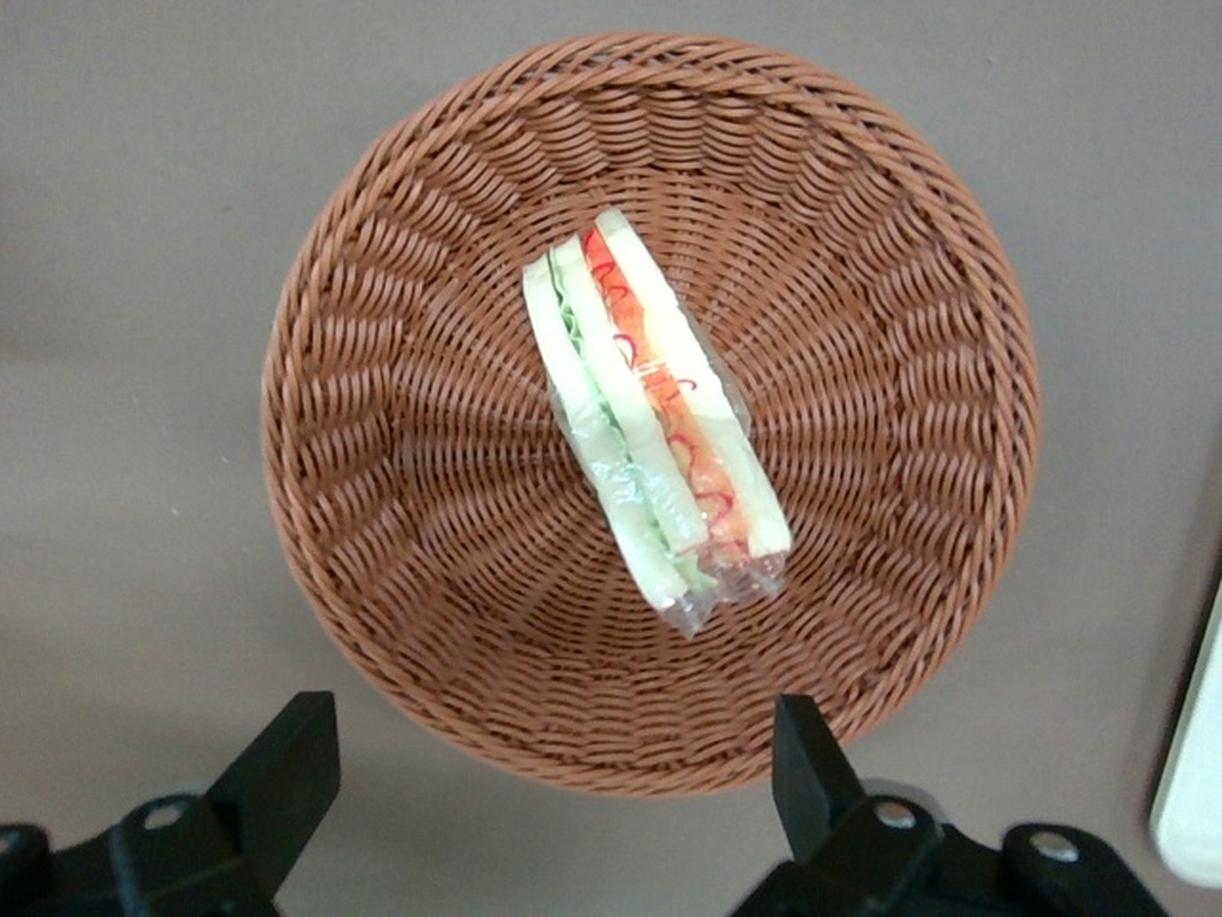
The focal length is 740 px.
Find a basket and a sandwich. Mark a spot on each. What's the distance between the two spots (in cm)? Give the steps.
Basket: pixel (401, 574), depth: about 32.3 cm
Sandwich: pixel (650, 446), depth: about 22.5 cm
Difference in the image plane: about 11.7 cm
Depth difference = 32.3 - 22.5 = 9.8 cm
Distance = sqrt(difference in the image plane^2 + depth difference^2) = sqrt(11.7^2 + 9.8^2) = 15.3 cm
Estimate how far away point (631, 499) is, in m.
0.222
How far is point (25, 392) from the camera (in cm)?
33.2
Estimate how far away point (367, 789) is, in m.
0.376
